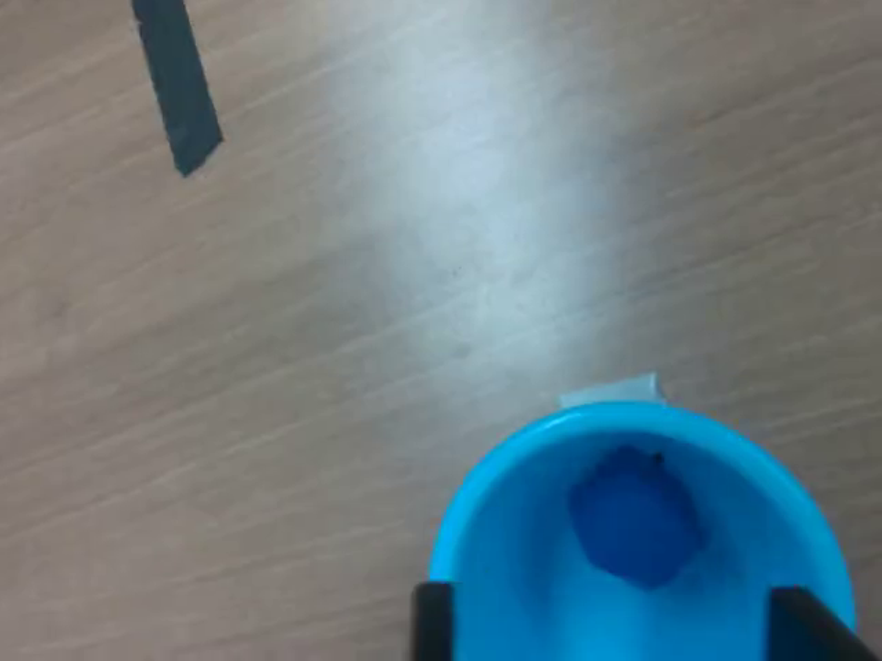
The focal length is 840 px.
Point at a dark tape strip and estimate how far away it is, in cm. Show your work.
Pixel: (179, 90)
Endpoints: (154, 89), (205, 75)
Span in the image = √((205 - 154)² + (89 - 75)²) = 53 px
Physical span ≈ 2.3 cm
Distance = focal length × physical span / span in the image = 840 × 2.3 / 53 = 36.5 cm
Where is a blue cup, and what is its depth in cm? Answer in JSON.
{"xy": [496, 551], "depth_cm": 24.3}
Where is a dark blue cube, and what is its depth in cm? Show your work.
Pixel: (634, 518)
Endpoints: (587, 556), (682, 484)
Span in the image = √((682 - 587)² + (556 - 484)²) = 119 px
Physical span ≈ 3.7 cm
Distance = focal length × physical span / span in the image = 840 × 3.7 / 119 = 26.1 cm
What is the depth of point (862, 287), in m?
0.26
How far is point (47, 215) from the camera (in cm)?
36.0
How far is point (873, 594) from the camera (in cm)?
25.4
